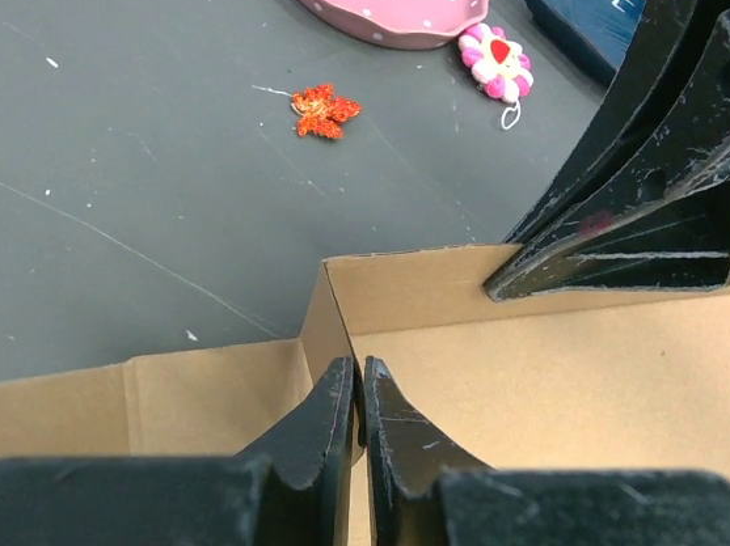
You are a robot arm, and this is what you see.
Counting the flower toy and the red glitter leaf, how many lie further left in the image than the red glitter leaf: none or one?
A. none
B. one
A
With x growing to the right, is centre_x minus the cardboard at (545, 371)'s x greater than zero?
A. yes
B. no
B
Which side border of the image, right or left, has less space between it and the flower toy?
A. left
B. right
B
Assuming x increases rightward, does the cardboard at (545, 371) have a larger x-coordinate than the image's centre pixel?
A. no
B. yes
B
